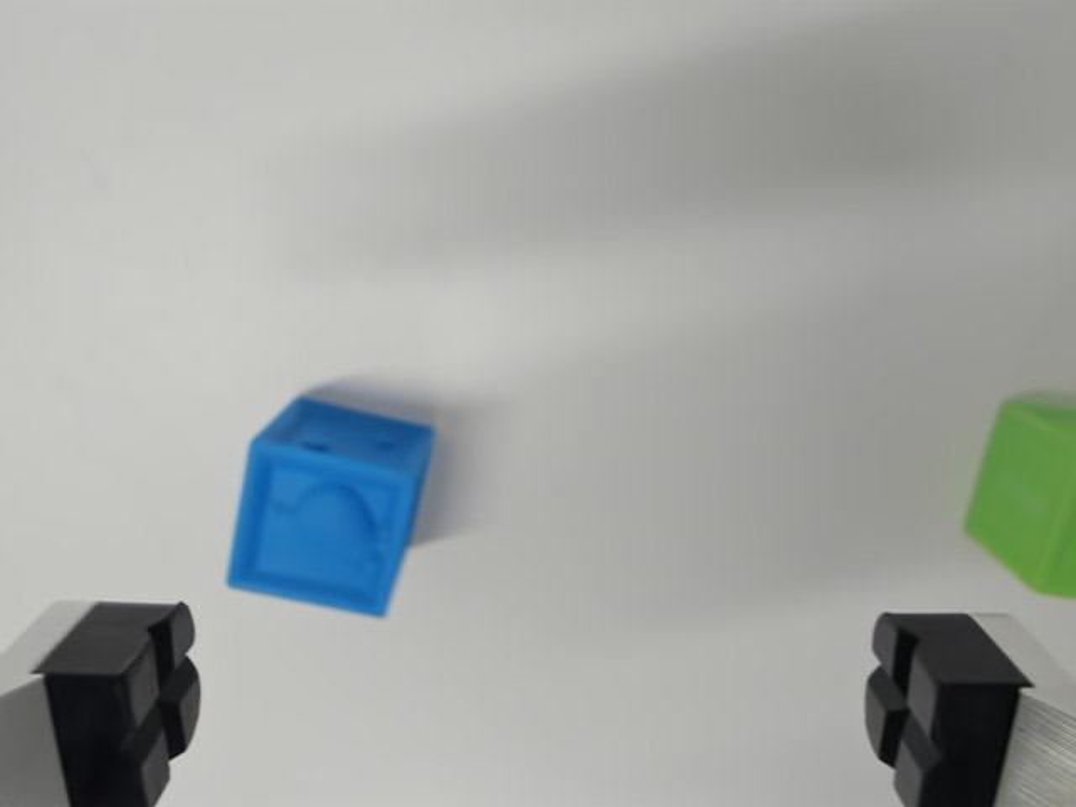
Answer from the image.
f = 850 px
**Question:** Test: the blue cube near (333,471) width greater than 10 cm?
**Answer:** Nope

**Question:** What distance is there between the blue cube near (333,471) and the green cube near (1021,513) in centimetres? Round it.
**Answer:** 24 cm

**Question:** the depth at the blue cube near (333,471) in centimetres? Round it.
**Answer:** 27 cm

